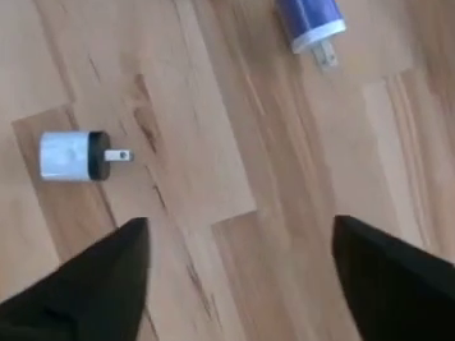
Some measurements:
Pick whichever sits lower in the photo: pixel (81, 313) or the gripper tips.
Pixel (81, 313) is lower in the photo.
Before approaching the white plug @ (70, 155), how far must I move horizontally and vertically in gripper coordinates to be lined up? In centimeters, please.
The gripper should go 9.0 centimeters left and 2.3 centimeters down.
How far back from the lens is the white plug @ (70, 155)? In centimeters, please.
Somewhere near 23.4 centimeters.
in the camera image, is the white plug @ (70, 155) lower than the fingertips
No.
